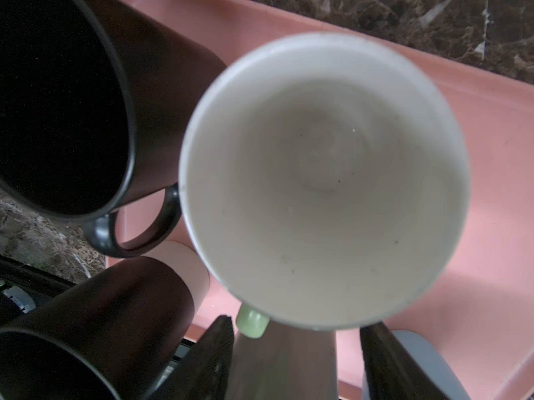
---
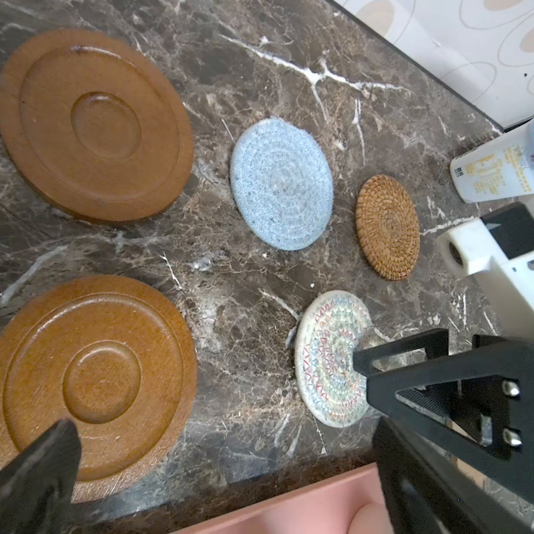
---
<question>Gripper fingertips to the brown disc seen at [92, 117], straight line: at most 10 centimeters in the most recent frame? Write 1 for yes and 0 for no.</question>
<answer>0</answer>
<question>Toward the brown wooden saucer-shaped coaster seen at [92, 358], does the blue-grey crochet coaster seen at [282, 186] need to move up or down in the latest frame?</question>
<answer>Down.</answer>
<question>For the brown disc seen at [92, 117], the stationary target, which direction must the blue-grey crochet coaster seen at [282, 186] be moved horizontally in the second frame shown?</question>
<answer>Left.</answer>
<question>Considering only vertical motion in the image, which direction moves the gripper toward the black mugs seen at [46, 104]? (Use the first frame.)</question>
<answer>Up.</answer>
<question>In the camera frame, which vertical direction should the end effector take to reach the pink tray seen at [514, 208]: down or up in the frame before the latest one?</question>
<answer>Up.</answer>
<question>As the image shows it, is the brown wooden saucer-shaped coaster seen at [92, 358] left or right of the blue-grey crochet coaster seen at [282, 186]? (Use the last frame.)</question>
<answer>Left.</answer>
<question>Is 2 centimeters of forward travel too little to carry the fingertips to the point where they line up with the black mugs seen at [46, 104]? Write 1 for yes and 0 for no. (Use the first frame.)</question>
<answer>1</answer>
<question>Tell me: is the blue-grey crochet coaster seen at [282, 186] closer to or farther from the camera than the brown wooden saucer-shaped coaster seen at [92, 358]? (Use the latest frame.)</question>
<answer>Farther.</answer>
